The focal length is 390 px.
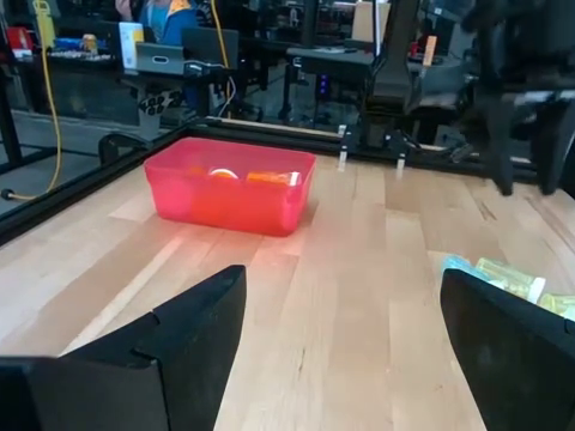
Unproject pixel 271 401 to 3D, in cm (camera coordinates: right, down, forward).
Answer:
(-1.0, 12.3, 25.4)

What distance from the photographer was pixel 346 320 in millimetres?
329

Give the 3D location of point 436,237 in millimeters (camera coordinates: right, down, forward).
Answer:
(185, 27, 470)

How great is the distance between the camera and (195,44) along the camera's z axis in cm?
214.0

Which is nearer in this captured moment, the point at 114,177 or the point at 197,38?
the point at 114,177

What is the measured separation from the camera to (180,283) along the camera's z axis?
0.361m

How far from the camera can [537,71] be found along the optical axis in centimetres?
27.3

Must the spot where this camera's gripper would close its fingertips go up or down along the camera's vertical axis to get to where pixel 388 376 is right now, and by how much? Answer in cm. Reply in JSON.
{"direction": "down", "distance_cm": 9.8}

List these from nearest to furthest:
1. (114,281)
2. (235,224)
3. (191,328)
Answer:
(191,328), (114,281), (235,224)

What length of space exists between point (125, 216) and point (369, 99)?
1.391 ft

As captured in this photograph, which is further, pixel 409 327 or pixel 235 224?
pixel 235 224

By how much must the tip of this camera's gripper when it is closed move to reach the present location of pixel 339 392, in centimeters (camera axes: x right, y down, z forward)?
(1.9, 10.2, 15.5)

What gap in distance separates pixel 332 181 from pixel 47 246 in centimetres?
38.6

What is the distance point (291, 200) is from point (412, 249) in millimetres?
152

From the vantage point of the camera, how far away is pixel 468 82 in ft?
0.959

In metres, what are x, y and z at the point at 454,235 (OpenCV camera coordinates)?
(0.212, 0.025, 0.480)

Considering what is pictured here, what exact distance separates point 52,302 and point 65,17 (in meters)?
2.383

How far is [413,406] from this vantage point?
10.07 inches

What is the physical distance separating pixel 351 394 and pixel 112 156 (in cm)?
54.0

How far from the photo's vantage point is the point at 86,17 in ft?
6.827

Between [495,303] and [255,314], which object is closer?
[495,303]

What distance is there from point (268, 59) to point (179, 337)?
11.000 feet

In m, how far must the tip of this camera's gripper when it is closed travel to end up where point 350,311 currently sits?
0.242

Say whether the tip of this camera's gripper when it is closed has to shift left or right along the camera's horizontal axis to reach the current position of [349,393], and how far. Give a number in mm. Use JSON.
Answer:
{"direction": "right", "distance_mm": 26}

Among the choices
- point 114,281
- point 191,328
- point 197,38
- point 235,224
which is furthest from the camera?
point 197,38

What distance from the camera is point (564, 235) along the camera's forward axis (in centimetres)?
50.5

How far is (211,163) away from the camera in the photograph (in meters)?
0.543
